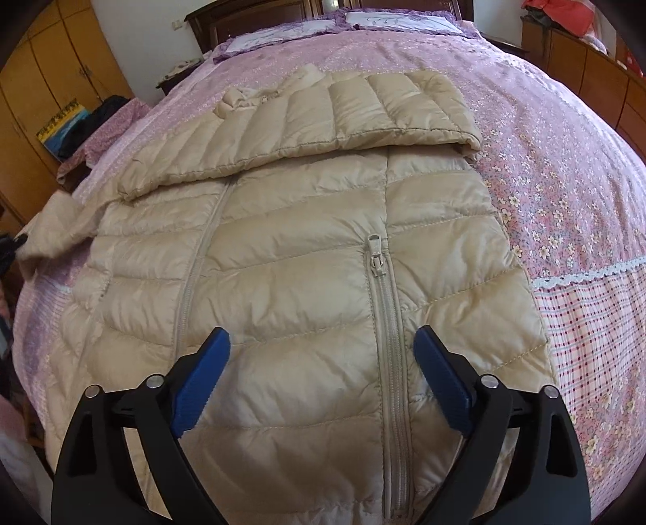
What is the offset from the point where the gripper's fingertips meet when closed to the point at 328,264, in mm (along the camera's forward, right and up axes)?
(5, 3, 37)

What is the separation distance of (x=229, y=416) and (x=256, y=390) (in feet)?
0.070

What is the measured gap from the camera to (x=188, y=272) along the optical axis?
0.510 ft

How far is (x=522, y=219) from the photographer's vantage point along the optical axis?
0.139 meters

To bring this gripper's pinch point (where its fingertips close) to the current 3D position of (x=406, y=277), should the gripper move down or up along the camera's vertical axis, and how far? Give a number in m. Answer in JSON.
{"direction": "up", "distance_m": 0.030}

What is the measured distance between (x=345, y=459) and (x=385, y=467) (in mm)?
18

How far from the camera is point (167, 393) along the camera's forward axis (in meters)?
0.062

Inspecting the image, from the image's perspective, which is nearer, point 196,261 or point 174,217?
point 196,261

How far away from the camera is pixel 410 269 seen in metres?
0.123

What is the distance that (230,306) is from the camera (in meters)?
0.131

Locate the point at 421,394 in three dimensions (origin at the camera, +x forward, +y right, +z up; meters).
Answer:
(0.091, 0.043, -0.056)

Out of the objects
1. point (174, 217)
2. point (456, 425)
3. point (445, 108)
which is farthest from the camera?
point (174, 217)

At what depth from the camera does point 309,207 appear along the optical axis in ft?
0.518

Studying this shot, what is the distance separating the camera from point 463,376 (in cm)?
6.9

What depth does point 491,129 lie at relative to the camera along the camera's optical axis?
0.670 ft

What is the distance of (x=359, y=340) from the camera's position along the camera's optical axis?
0.110 meters

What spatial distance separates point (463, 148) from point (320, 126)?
0.389ft

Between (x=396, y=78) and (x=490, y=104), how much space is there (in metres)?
0.161

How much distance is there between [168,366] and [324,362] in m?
0.095

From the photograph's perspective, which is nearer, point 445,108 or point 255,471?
point 255,471

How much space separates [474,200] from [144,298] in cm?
24.3

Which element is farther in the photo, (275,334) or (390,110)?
(390,110)

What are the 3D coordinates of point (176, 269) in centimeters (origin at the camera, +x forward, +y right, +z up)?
(16.1, -10.5, -0.3)

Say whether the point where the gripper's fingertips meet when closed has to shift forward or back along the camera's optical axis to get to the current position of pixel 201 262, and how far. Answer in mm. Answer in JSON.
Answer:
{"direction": "forward", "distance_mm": 29}

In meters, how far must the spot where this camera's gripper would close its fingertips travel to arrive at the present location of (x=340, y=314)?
0.018

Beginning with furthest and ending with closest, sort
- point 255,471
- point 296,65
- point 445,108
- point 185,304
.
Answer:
point 296,65, point 445,108, point 185,304, point 255,471

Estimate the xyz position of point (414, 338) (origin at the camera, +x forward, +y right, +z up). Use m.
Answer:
(0.103, 0.042, -0.033)
